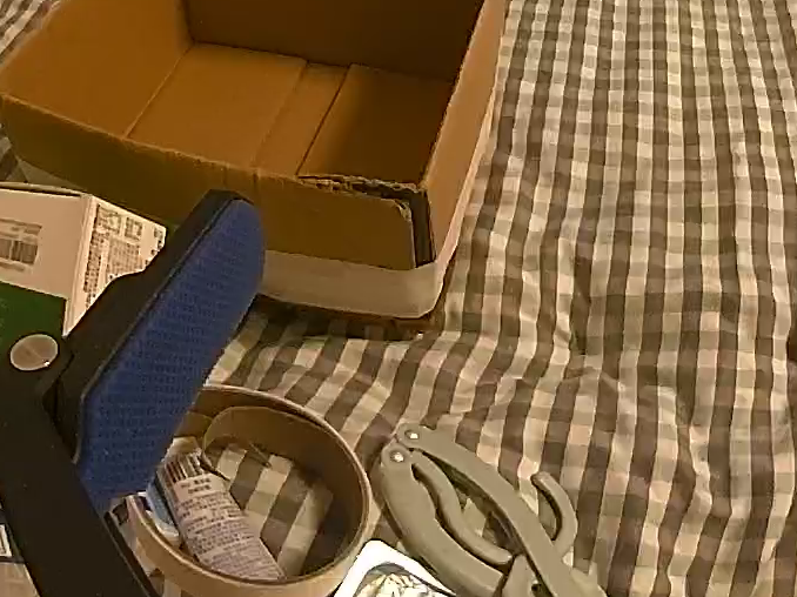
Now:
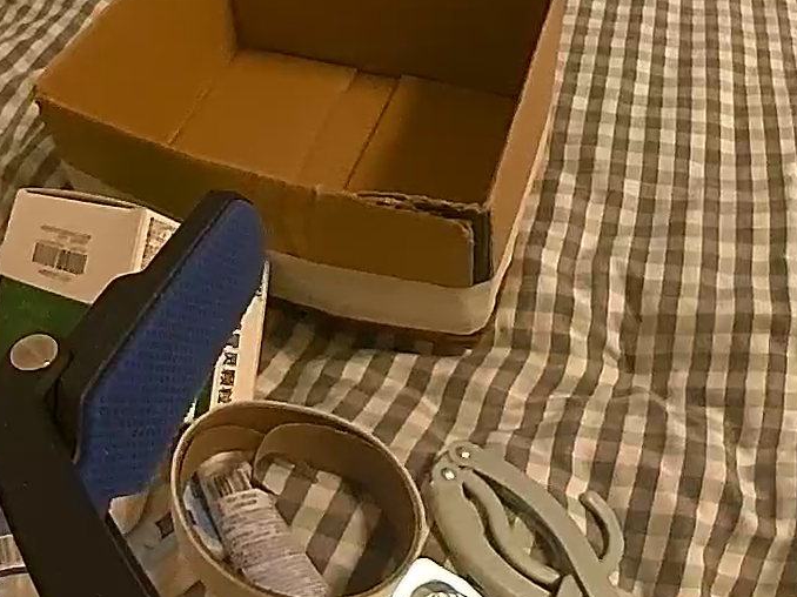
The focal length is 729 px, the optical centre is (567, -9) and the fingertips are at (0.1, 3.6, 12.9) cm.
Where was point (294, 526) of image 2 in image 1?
[248, 510]
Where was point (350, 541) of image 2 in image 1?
[303, 525]
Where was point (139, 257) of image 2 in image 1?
[88, 245]
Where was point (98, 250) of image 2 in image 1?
[48, 240]
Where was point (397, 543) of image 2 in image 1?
[349, 526]
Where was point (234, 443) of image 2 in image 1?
[188, 429]
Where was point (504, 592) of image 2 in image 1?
[457, 574]
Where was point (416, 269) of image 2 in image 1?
[360, 253]
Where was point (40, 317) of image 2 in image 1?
out of view
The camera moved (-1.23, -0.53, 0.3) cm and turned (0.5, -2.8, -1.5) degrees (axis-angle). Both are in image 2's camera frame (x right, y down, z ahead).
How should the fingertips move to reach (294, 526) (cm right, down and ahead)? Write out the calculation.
Same point in image 1: (248, 510)
Lens distortion: too large to triangulate
Depth by eye ≈ 19.0 cm
Right of the camera ≈ -9.5 cm
Down from the camera ≈ 18.7 cm
From the fingertips = (right, down, depth) - fingertips = (-9.5, 18.7, 19.0) - (0.1, 3.6, 12.9) = (-9.6, 15.1, 6.1) cm
Between the fingers? no
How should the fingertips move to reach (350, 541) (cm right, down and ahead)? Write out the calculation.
Same point in image 1: (303, 525)
Lens distortion: too large to triangulate
Depth by eye ≈ 19.1 cm
Right of the camera ≈ -7.5 cm
Down from the camera ≈ 19.1 cm
From the fingertips = (right, down, depth) - fingertips = (-7.5, 19.1, 19.1) - (0.1, 3.6, 12.9) = (-7.6, 15.5, 6.2) cm
Between the fingers? no
